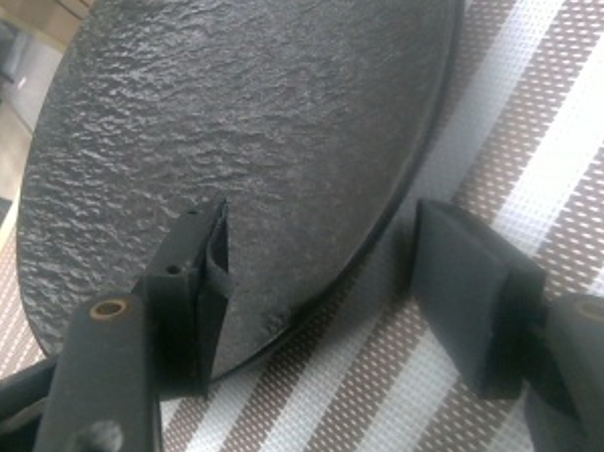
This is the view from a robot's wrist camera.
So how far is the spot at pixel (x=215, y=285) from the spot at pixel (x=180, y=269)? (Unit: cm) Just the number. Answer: 1.2
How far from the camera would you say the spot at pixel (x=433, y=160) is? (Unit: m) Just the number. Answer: 0.116
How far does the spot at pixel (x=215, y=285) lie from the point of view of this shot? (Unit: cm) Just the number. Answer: 8.4
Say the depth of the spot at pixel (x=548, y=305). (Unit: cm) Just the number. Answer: 7.1
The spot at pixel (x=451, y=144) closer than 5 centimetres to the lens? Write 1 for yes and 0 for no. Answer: 0
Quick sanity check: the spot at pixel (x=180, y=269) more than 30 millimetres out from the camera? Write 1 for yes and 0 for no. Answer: 1
